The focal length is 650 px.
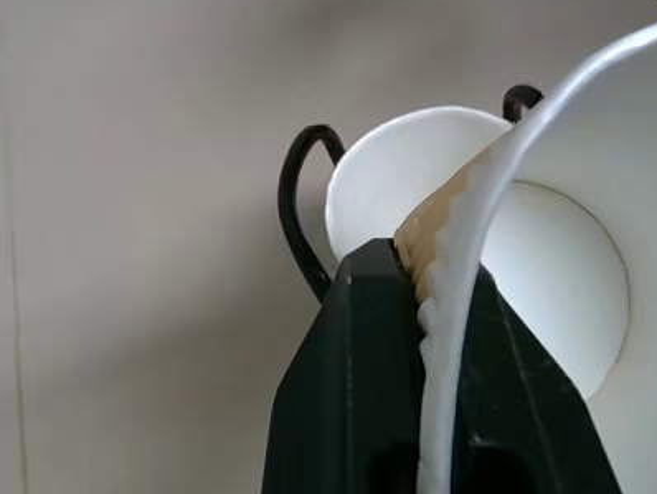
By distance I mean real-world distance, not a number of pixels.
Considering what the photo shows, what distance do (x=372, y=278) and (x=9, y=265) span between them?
0.352 metres

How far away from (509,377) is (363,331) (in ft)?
0.049

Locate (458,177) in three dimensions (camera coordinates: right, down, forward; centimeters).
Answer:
(1.6, -0.8, 7.8)

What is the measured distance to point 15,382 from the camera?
34.0cm

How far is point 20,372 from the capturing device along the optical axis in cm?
34.2

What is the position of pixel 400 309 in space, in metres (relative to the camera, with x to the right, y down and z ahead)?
(0.008, 0.007, 0.070)

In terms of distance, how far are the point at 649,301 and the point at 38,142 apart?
37.5cm

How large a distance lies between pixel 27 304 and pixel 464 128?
0.268 metres

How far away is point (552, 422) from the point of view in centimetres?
6.2

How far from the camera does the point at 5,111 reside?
1.402ft

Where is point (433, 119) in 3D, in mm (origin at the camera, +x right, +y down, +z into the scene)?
(33, -41, 205)

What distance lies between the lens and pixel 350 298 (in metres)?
0.071

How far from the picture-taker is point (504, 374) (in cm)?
6.5

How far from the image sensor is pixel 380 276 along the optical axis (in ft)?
0.247

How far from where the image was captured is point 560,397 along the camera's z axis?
64mm

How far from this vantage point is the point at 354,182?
0.673 feet

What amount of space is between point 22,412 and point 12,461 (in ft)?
0.078

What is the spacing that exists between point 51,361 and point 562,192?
286 mm
